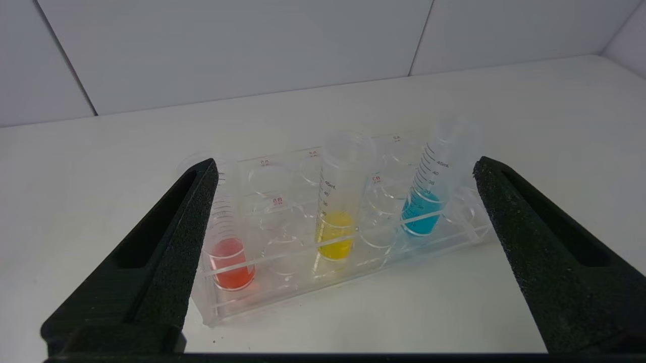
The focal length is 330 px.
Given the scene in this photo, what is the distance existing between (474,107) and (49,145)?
499 mm

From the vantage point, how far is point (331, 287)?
0.260 metres

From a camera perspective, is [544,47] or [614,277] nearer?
[614,277]

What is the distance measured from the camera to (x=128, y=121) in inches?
14.11

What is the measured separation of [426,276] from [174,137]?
28.8 centimetres

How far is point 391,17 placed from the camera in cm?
39.7

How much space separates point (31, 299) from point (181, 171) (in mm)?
146

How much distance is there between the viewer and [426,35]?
43.6cm

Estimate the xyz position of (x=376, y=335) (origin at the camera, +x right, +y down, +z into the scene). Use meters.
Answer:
(0.042, 0.116, 0.240)

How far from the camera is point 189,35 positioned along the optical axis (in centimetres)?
33.0

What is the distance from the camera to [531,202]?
9.3 centimetres

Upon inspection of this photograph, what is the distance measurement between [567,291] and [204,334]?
225 millimetres

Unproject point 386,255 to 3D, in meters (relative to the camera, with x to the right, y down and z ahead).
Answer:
(0.058, 0.066, 0.282)

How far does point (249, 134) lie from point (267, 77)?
0.084m

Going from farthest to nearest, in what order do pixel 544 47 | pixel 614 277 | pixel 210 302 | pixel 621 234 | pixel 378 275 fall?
pixel 544 47 > pixel 621 234 > pixel 378 275 > pixel 210 302 > pixel 614 277

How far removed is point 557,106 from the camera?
1.516 ft

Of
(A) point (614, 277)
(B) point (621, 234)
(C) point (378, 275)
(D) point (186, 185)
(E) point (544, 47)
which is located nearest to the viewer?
(A) point (614, 277)

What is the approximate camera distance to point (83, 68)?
317mm

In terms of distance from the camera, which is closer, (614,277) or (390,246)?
(614,277)

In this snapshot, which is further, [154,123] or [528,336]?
[154,123]

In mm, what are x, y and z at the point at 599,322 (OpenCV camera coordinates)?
(55, 28, 63)

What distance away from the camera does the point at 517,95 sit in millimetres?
471

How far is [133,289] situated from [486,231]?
31.3 cm
